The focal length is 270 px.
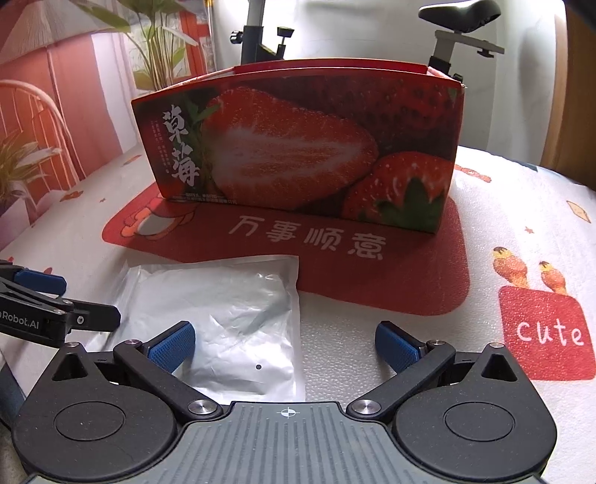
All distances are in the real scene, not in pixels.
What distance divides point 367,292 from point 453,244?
0.313 ft

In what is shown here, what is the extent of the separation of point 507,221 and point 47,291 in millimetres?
465

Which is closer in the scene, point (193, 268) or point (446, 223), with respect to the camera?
point (193, 268)

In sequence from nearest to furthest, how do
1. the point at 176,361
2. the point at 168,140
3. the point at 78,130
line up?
the point at 176,361 < the point at 168,140 < the point at 78,130

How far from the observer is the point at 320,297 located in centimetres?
18.5

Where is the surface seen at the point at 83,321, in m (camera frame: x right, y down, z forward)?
(-0.128, 0.039, 0.140)

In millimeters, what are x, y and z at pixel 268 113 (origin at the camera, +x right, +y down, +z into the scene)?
(-13, -116, 197)

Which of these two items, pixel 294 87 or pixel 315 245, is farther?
pixel 315 245

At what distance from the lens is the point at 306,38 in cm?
85.4

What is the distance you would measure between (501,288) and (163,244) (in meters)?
0.295

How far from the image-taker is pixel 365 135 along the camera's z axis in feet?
0.598

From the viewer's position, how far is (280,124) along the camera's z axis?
20.1 cm

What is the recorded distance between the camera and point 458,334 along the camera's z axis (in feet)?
0.478

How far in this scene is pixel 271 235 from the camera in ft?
0.788

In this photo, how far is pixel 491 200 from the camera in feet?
0.804

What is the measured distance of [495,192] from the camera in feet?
0.840

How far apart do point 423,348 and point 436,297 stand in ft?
0.320

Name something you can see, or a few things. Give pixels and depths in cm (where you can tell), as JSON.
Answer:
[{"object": "seat", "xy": [465, 22]}, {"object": "plant", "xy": [163, 48], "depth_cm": 50.7}, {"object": "tall open-topped strawberry-print box", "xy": [298, 148], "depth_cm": 21.1}, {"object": "soft white plastic pouch", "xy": [227, 319], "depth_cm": 16.5}, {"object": "tablecloth", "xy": [522, 208], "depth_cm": 22.9}]
